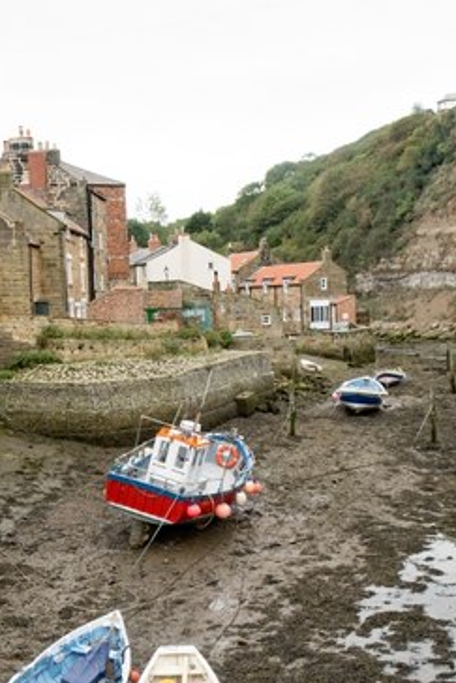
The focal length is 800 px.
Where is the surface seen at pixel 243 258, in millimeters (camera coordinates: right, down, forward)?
(1361, -7530, 75002)

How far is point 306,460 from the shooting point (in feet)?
80.3

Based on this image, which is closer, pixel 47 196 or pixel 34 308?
pixel 34 308

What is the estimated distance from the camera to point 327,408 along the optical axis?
34280 mm

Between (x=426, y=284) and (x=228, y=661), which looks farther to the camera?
(x=426, y=284)

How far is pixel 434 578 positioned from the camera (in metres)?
14.4

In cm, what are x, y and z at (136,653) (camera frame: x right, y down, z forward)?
(-138, 469, 1157)

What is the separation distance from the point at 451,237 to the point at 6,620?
227ft

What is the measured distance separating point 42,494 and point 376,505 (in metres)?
8.27

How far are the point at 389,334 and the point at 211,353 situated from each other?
35.7m

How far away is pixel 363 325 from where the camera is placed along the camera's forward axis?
6938 cm

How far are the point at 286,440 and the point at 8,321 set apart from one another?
10.2m

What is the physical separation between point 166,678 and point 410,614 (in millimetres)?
4744

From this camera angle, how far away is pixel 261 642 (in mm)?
11883

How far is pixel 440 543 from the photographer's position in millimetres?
16422

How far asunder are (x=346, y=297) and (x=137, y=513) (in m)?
49.5

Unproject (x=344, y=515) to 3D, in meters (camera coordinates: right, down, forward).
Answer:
(2.74, 4.08, 18.50)

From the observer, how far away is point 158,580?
14.6m

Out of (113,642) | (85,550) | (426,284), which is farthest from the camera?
(426,284)

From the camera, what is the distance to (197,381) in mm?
27935

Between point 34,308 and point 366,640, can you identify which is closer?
point 366,640

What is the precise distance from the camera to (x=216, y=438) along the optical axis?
1974 cm

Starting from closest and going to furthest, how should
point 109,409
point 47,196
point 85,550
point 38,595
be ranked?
point 38,595 → point 85,550 → point 109,409 → point 47,196
